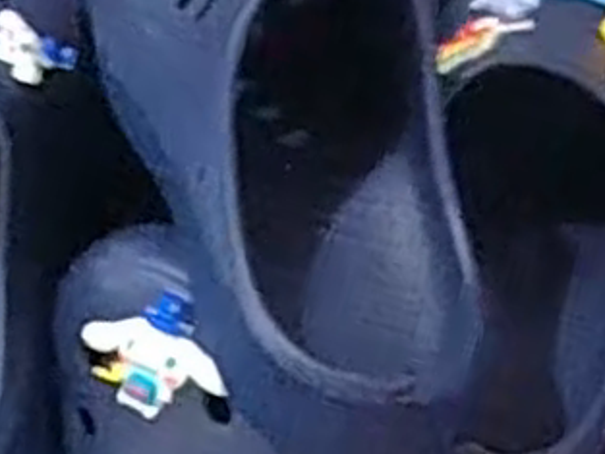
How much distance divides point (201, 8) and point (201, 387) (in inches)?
5.08

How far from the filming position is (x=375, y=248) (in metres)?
0.44

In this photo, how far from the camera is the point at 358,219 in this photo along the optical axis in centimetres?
45.3

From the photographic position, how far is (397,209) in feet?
1.49

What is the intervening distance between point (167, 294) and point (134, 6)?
0.11 metres

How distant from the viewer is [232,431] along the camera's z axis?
0.45 m

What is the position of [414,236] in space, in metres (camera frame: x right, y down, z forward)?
(0.038, 0.003, 0.444)

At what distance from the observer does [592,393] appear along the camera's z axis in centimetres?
45.3

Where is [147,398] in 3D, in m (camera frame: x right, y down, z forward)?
(-0.053, 0.059, 0.453)

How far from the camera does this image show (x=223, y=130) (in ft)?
1.37

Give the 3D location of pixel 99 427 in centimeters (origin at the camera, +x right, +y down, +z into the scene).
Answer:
(-7.2, 7.1, 46.3)

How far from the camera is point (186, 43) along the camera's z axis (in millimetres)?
448

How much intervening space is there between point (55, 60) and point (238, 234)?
16.0cm

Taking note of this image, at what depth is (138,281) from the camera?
0.46 m

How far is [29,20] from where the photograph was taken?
0.55 metres
